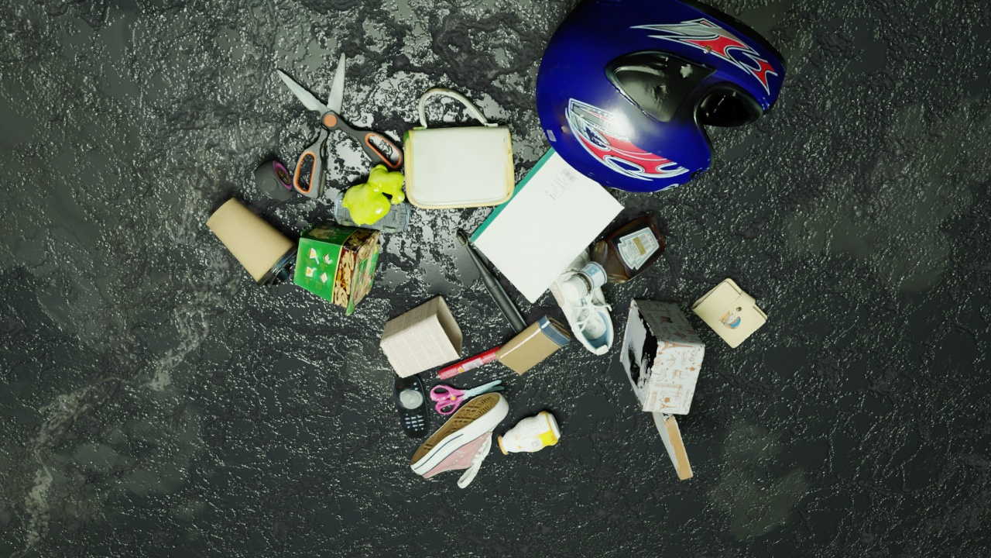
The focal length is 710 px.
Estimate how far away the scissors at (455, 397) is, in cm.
128.3
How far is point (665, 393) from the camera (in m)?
1.14
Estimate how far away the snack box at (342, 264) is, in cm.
112.1
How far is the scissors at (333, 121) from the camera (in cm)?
107.8
